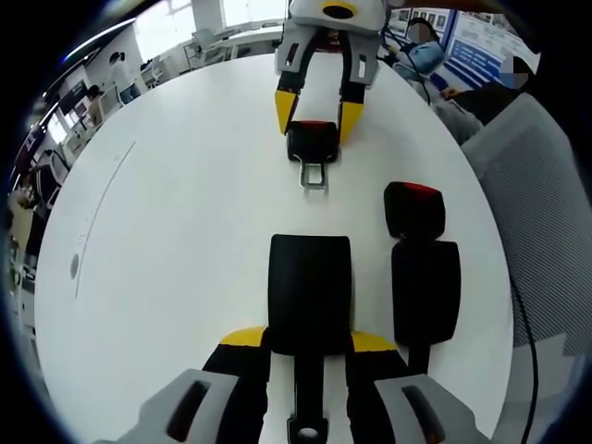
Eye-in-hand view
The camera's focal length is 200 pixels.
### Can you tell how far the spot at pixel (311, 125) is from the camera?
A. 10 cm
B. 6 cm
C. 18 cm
C

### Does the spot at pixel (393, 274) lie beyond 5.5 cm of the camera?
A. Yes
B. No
A

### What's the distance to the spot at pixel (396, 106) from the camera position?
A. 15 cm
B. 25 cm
B

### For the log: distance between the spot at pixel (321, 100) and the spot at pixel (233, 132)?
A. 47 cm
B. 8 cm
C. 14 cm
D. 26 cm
C

